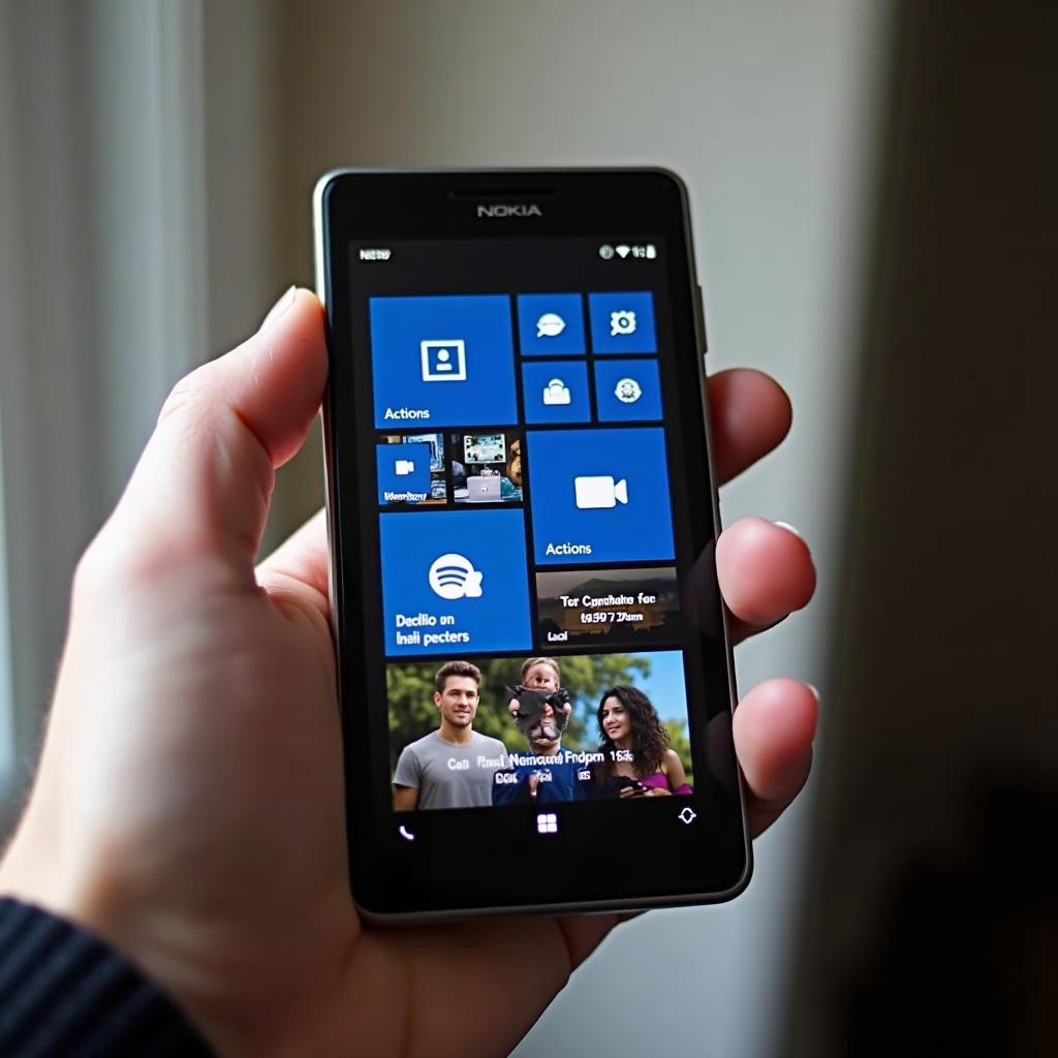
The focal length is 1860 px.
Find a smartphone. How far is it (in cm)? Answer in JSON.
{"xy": [526, 545], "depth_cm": 30.8}
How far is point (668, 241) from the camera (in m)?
0.320
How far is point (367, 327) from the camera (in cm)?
31.0
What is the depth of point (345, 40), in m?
0.399
